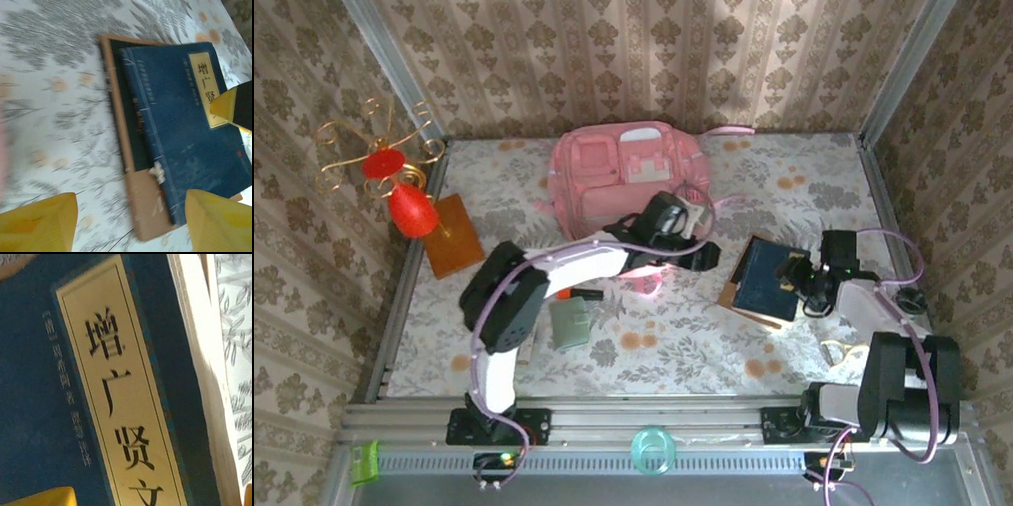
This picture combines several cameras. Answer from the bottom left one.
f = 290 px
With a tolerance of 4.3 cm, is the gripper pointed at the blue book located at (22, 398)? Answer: No
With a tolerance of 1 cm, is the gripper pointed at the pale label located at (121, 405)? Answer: No
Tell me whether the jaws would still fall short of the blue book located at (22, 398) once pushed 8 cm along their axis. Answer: No
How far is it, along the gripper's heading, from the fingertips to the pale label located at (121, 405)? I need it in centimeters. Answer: 0.8 cm
